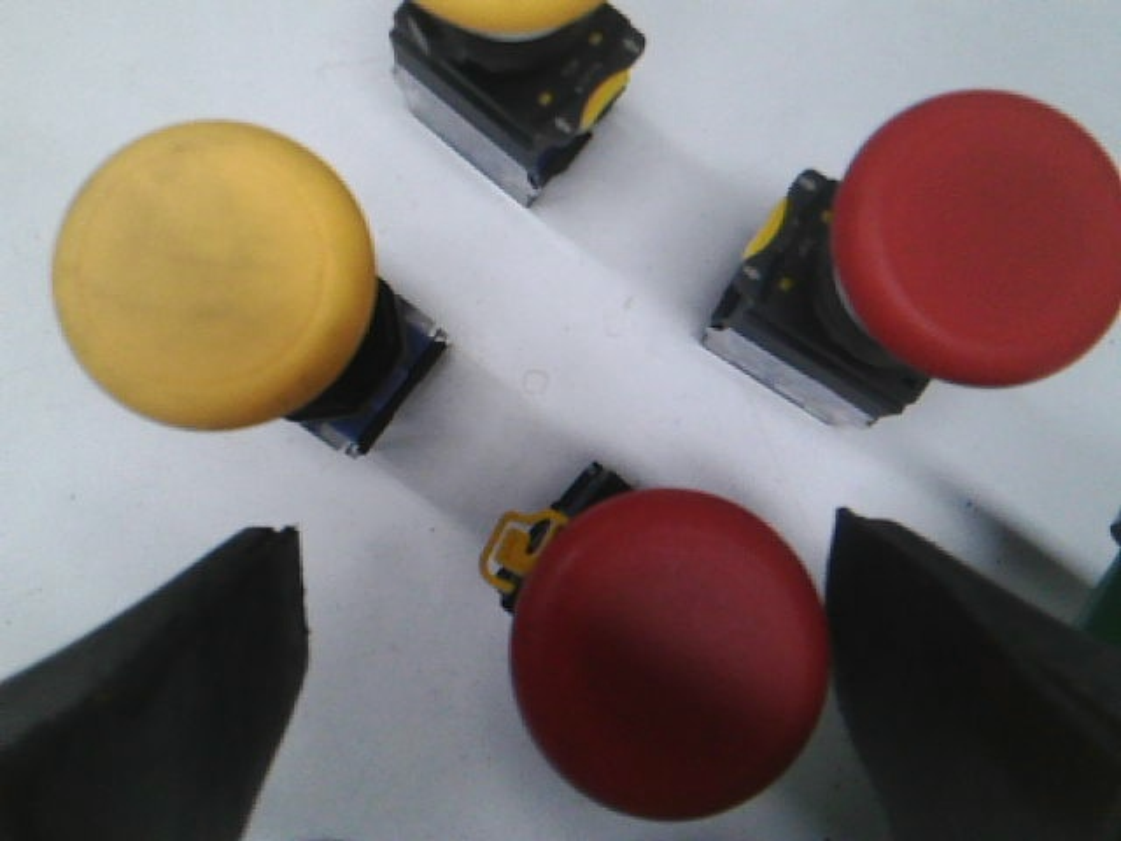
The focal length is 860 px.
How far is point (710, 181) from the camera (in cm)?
18.6
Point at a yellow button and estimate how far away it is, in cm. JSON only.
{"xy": [216, 281], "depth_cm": 10.3}
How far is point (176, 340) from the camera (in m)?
0.102
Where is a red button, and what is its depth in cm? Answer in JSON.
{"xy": [671, 640], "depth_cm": 10.1}
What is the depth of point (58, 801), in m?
0.059
